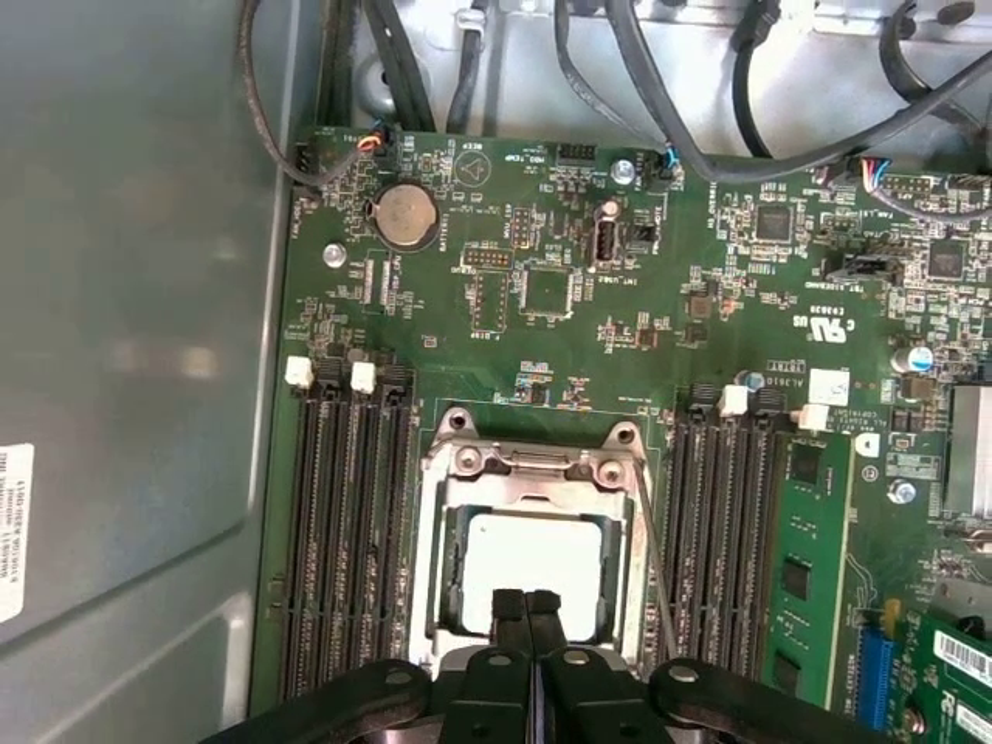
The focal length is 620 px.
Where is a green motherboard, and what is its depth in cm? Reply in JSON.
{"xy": [786, 332], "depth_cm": 20.4}
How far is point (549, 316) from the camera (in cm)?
20.6
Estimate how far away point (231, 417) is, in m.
0.184
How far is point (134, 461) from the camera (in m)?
0.136
